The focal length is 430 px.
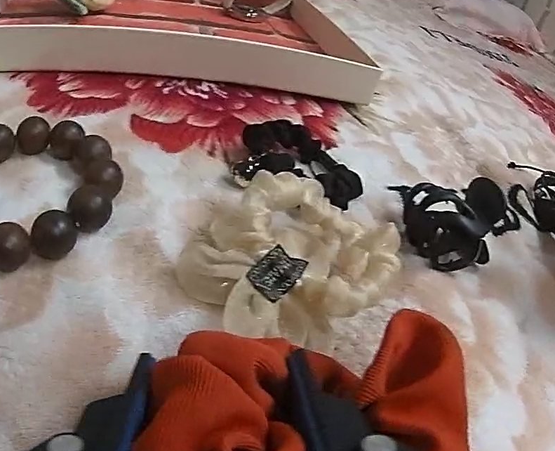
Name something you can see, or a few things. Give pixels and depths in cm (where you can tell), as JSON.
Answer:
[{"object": "black scrunchie", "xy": [304, 152]}, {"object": "cream scrunchie", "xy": [291, 261], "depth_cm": 16.1}, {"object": "brown bead bracelet", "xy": [24, 194]}]

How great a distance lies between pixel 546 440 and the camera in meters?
0.142

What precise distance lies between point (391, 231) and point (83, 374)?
0.417ft

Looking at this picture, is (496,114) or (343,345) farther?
(496,114)

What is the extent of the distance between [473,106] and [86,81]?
1.249 ft

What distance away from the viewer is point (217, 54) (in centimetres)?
27.9

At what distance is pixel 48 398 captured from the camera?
11.2cm

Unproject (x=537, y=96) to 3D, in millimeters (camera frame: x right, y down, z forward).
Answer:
(453, -226, 629)

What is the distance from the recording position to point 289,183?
17.9cm

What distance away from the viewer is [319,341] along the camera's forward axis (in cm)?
15.4

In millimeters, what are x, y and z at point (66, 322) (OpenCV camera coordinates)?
(-73, 33, 135)

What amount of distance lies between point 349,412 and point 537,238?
250 millimetres

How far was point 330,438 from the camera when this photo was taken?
7.9cm

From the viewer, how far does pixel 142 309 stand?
14.8 cm

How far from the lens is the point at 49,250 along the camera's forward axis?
0.488 ft

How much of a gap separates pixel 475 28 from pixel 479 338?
3.220 feet

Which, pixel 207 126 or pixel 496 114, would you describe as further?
pixel 496 114

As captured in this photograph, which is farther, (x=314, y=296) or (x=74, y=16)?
(x=74, y=16)
